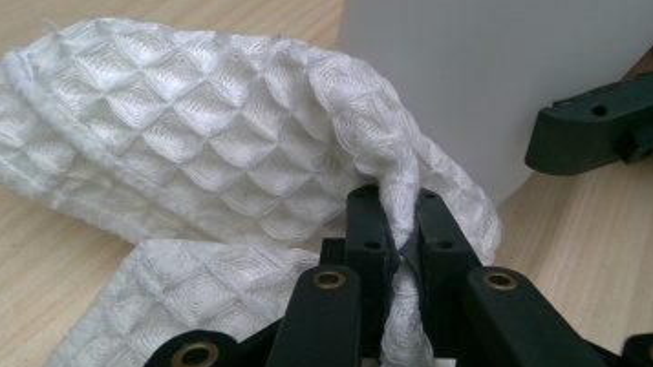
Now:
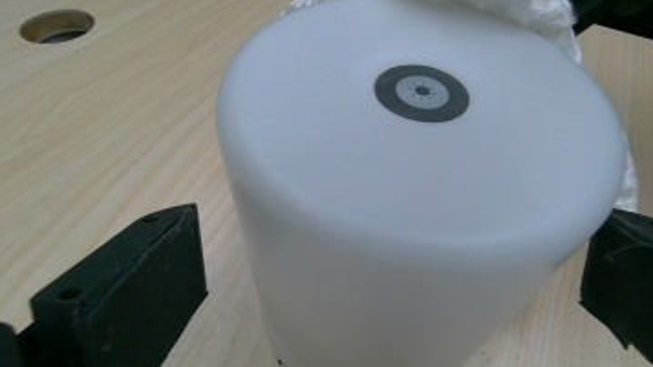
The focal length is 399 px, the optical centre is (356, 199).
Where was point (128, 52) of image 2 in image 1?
out of view
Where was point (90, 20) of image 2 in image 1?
out of view
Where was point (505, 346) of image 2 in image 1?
[541, 213]
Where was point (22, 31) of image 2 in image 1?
out of view
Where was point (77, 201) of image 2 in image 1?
[130, 6]
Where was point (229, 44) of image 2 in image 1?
out of view
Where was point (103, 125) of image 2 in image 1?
out of view
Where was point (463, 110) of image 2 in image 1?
out of view
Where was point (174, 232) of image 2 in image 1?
on the gripper
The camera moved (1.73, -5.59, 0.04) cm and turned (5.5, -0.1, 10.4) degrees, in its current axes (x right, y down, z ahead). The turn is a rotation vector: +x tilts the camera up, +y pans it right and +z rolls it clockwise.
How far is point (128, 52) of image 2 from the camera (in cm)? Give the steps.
Same point in image 1: out of view, so can't triangulate
Depth ≈ 28.2 cm
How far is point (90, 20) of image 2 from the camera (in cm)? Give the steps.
Same point in image 1: out of view, so can't triangulate
Depth ≈ 31.2 cm
